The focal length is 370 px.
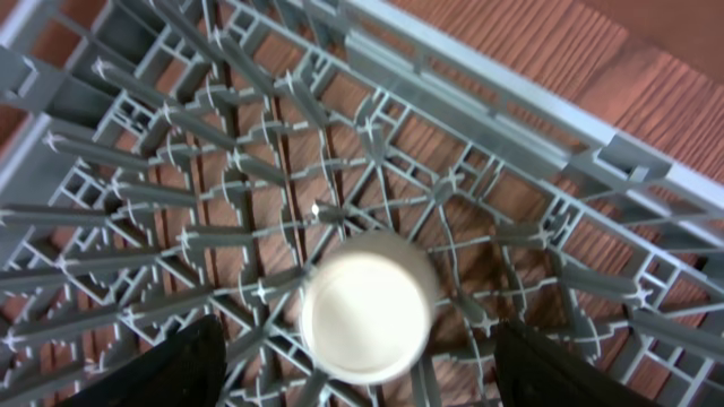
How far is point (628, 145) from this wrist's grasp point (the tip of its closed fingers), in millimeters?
168

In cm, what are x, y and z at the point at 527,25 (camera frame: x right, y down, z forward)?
(12.9, -13.5, 27.8)

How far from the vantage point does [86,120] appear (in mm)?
284

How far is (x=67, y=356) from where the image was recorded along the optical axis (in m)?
0.296

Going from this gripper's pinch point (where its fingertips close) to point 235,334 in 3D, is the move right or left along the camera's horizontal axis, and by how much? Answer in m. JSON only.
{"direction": "left", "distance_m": 0.092}

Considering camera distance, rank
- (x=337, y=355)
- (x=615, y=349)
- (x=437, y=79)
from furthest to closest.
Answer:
(x=615, y=349), (x=437, y=79), (x=337, y=355)

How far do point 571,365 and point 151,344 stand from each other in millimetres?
310

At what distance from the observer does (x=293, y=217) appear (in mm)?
281

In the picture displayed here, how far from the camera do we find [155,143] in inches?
11.69

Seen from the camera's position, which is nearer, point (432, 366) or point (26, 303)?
point (432, 366)

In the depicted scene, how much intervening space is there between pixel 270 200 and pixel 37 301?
0.210 meters

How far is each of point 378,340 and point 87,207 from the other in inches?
10.66

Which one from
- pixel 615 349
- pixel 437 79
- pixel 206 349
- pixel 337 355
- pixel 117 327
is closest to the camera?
pixel 206 349

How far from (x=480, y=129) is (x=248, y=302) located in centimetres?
19.9

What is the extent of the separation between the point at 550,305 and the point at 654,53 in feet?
0.651

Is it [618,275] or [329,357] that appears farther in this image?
[618,275]

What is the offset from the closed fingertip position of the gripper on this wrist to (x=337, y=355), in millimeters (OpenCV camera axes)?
(-9, 31, 62)

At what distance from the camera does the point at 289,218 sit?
0.918 feet

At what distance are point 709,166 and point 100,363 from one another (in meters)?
0.467

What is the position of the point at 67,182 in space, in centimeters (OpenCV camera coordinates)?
(-23.5, -1.6, 29.3)

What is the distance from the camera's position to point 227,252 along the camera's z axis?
287 millimetres

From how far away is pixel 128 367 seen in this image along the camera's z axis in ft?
0.217

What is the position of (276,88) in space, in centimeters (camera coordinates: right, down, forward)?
(-6.4, -8.9, 28.7)

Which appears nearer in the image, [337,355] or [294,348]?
[337,355]

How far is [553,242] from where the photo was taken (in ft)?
0.853

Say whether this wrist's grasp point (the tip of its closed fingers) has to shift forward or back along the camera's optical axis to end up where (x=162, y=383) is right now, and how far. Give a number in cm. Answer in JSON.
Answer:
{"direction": "back", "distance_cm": 2.9}

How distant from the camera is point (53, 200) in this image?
292 mm
